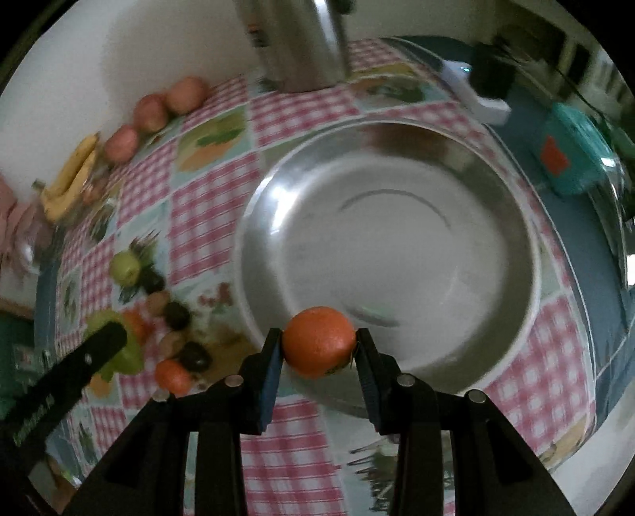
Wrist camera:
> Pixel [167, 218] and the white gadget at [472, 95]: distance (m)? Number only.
0.384
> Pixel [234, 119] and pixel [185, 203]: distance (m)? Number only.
0.132
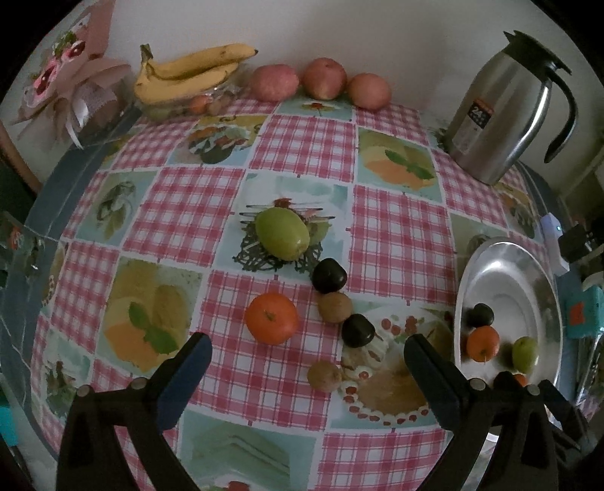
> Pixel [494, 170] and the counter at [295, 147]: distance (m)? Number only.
0.303
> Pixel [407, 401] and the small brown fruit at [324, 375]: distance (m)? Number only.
0.087
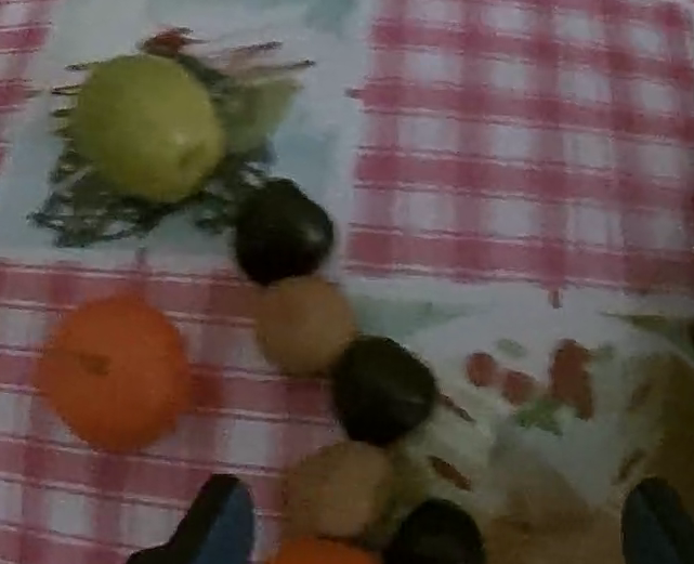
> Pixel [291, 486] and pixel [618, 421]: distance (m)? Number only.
0.092
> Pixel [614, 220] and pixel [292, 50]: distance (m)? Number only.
0.119
